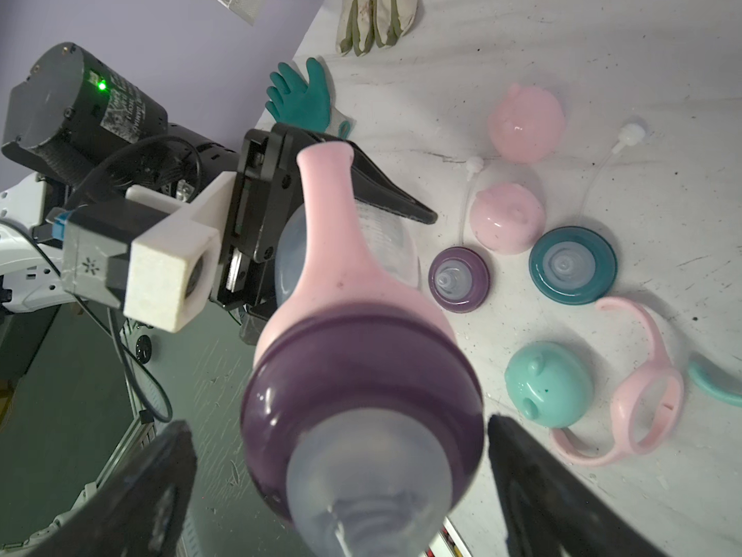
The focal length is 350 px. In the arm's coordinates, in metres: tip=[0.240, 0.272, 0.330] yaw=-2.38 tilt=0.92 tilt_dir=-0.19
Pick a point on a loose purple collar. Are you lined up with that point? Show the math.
Loose purple collar: at (459, 278)
Going straight down, the gripper lands at: (338, 438)
Offset right in the image ≈ -0.057 m (as if seen from straight overhead; perspective puts the point's pixel right of the landing spot)
Offset up in the image ≈ 0.079 m
Image right, in the arm's axes = (cos(yaw), sin(yaw)) = (cos(-2.38), sin(-2.38)) = (-0.724, -0.690)
Image up, in the arm's axes = (-sin(yaw), cos(yaw)) = (0.690, -0.724)
Move = offset right · image right + offset up · image up = -0.057 · (-0.724, -0.690) + 0.079 · (0.690, -0.724) = (0.096, -0.018) m
Target = tip + move = (0.240, 0.272) + (0.096, -0.018) = (0.336, 0.254) m
Length of the move = √(0.096² + (-0.018)²) = 0.098 m
Lined up (within 0.02 m)? 0.098 ≥ 0.02, so no
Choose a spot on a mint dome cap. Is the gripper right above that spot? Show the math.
Mint dome cap: at (549, 382)
Going straight down, the gripper lands at: (338, 438)
Offset right in the image ≈ 0.018 m
Offset up in the image ≈ -0.010 m (as if seen from straight overhead; perspective puts the point's pixel above the landing spot)
Image right, in the arm's axes = (cos(yaw), sin(yaw)) = (cos(-2.38), sin(-2.38)) = (-0.724, -0.690)
Image up, in the arm's axes = (-sin(yaw), cos(yaw)) = (0.690, -0.724)
Move = offset right · image right + offset up · image up = 0.018 · (-0.724, -0.690) + (-0.010) · (0.690, -0.724) = (-0.020, -0.005) m
Target = tip + move = (0.240, 0.272) + (-0.020, -0.005) = (0.220, 0.267) m
Length of the move = √((-0.020)² + (-0.005)²) = 0.021 m
Lined up (within 0.02 m)? 0.021 ≥ 0.02, so no
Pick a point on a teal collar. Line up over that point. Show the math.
Teal collar: at (572, 264)
Going straight down, the gripper lands at: (338, 438)
Offset right in the image ≈ 0.045 m
Offset up in the image ≈ 0.083 m
Image right, in the arm's axes = (cos(yaw), sin(yaw)) = (cos(-2.38), sin(-2.38)) = (-0.724, -0.690)
Image up, in the arm's axes = (-sin(yaw), cos(yaw)) = (0.690, -0.724)
Move = offset right · image right + offset up · image up = 0.045 · (-0.724, -0.690) + 0.083 · (0.690, -0.724) = (0.025, -0.091) m
Target = tip + move = (0.240, 0.272) + (0.025, -0.091) = (0.265, 0.181) m
Length of the move = √(0.025² + (-0.091)²) = 0.094 m
Lined up before moving (within 0.02 m)? 0.094 ≥ 0.02, so no
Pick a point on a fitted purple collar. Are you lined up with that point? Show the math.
Fitted purple collar: at (362, 382)
Going straight down, the gripper lands at: (338, 438)
Offset right in the image ≈ 0.018 m
Offset up in the image ≈ 0.016 m
Image right, in the arm's axes = (cos(yaw), sin(yaw)) = (cos(-2.38), sin(-2.38)) = (-0.724, -0.690)
Image up, in the arm's axes = (-sin(yaw), cos(yaw)) = (0.690, -0.724)
Move = offset right · image right + offset up · image up = 0.018 · (-0.724, -0.690) + 0.016 · (0.690, -0.724) = (-0.002, -0.024) m
Target = tip + move = (0.240, 0.272) + (-0.002, -0.024) = (0.238, 0.248) m
Length of the move = √((-0.002)² + (-0.024)²) = 0.024 m
Lined up (within 0.02 m)? 0.024 ≥ 0.02, so no
